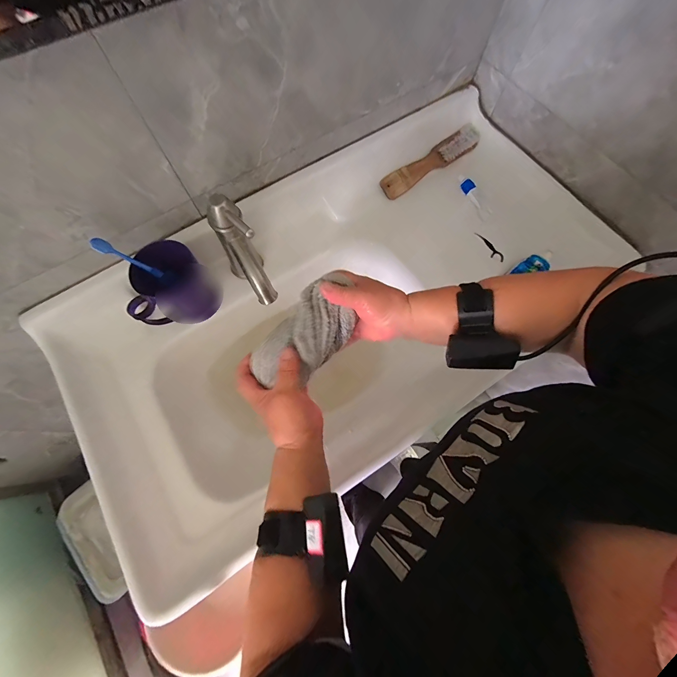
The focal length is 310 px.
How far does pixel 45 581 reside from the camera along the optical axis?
3.216 feet

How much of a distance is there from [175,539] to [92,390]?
0.258 metres

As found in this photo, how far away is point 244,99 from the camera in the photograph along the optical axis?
38.1 cm

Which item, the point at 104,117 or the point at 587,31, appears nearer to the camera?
the point at 104,117

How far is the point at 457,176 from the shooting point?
1.978 feet

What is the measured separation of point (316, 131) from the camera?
1.583 feet

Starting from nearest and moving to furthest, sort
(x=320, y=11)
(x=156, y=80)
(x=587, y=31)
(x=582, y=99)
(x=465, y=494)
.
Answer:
(x=465, y=494) → (x=156, y=80) → (x=320, y=11) → (x=587, y=31) → (x=582, y=99)

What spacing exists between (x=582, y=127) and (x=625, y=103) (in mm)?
59

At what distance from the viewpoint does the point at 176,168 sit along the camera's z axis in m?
0.406

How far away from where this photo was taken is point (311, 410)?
1.174 feet

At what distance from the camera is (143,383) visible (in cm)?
51.6

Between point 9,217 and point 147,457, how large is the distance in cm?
35.1

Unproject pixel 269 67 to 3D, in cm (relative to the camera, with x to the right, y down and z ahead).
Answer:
(-8.4, -32.8, 36.8)

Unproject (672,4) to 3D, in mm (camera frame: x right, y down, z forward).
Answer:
(364, -365, 339)

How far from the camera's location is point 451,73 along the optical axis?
20.97 inches

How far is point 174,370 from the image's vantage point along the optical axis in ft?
1.809

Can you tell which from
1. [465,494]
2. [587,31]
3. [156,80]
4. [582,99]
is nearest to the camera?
[465,494]

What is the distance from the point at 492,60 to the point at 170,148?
546 mm

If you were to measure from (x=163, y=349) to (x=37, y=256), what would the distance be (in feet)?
0.708

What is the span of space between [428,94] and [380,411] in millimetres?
564

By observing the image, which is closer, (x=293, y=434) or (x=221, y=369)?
(x=293, y=434)

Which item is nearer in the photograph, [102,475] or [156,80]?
[156,80]

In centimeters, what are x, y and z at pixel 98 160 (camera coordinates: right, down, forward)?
(-27.6, -20.4, 34.6)
